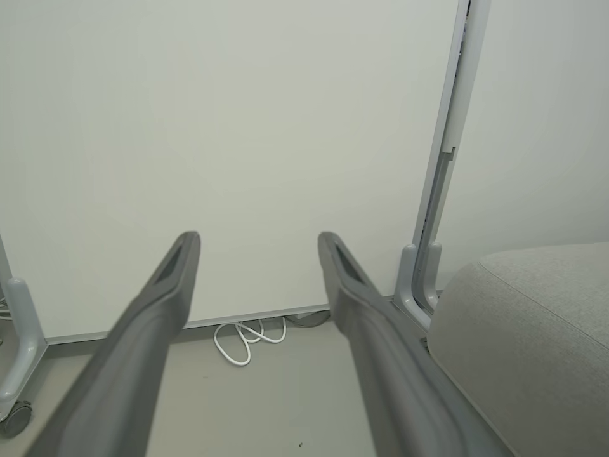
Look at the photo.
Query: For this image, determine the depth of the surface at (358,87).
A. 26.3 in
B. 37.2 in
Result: A
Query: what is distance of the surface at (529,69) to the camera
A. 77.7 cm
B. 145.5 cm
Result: A
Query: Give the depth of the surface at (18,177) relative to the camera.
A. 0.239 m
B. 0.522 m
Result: B
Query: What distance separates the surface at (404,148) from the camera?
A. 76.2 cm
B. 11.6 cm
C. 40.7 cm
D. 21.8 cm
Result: A
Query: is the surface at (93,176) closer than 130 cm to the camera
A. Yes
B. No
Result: A
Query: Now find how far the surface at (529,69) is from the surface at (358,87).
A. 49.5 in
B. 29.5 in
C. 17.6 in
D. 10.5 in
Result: C
